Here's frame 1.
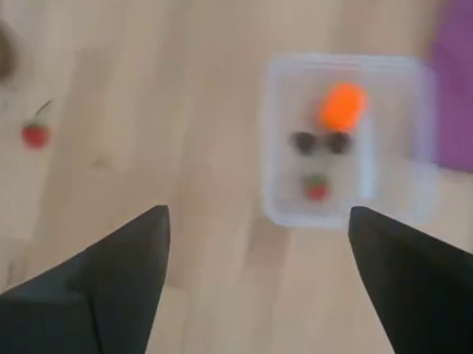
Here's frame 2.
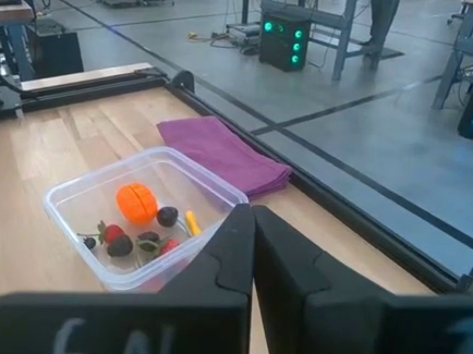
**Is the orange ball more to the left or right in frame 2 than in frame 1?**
left

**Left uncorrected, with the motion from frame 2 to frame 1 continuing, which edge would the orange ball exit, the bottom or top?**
top

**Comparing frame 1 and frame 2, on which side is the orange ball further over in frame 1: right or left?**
right

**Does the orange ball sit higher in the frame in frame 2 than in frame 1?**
no

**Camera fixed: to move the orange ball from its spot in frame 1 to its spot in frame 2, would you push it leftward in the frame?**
yes

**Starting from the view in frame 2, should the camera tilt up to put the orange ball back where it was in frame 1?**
no

